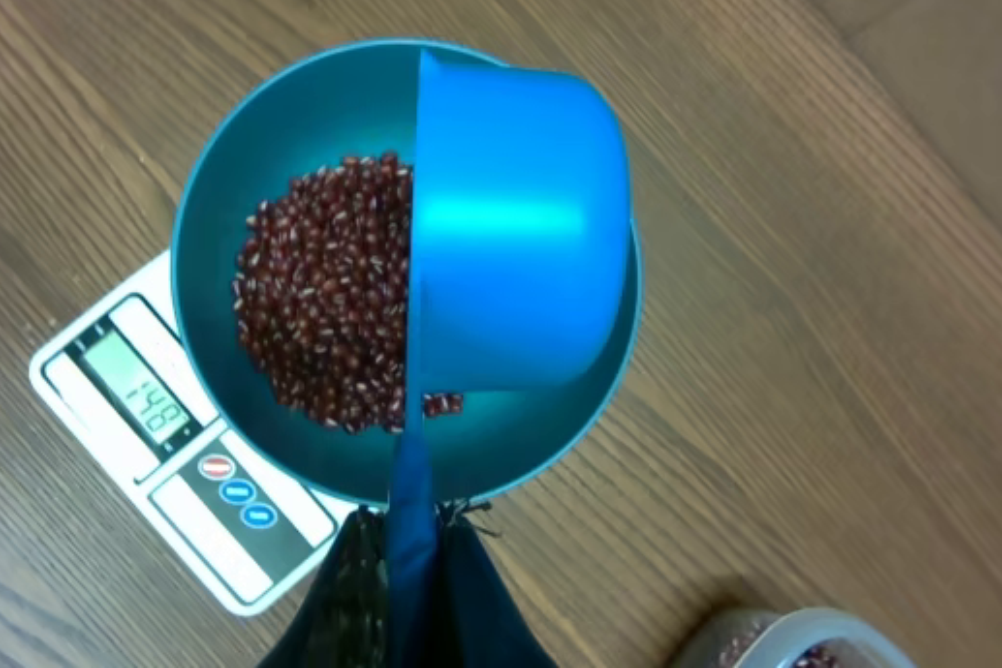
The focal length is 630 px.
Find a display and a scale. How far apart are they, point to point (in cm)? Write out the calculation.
Display: pixel (115, 364), depth ≈ 27.7 cm
Scale: pixel (245, 523), depth ≈ 28.0 cm
Difference in the image plane ≈ 9.1 cm
Depth difference = 28.0 - 27.7 = 0.3 cm
Total distance = √(difference in the image plane² + depth difference²) = √(9.1² + 0.3²) = 9.1 cm
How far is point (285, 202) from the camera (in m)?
0.264
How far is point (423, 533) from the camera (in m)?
0.079
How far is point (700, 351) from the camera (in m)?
0.349
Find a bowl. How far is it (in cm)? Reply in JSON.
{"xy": [330, 109], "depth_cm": 25.0}
